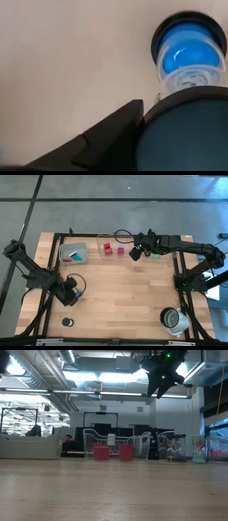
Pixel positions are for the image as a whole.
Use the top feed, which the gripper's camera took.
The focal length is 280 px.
### At what distance from the camera does the point at (26, 88) appear (cm)?
Around 21.0 centimetres

### Need depth of the point at (84, 138) from the camera. Give it in cm.
Around 7.7 centimetres

### Which object, the point at (105, 105) or the point at (84, 140), has more distance to the camera?
The point at (105, 105)

### How far from the point at (84, 138) is the point at (193, 18) (cm)?
Around 11.1 centimetres

### Farther one, the point at (193, 18) or the point at (68, 1)?
The point at (68, 1)

### Report the depth value at the point at (68, 124). Give it in cm.
Around 21.3 centimetres

### How far does the point at (84, 140) sit from the point at (26, 88) (cm)?
Around 14.5 centimetres

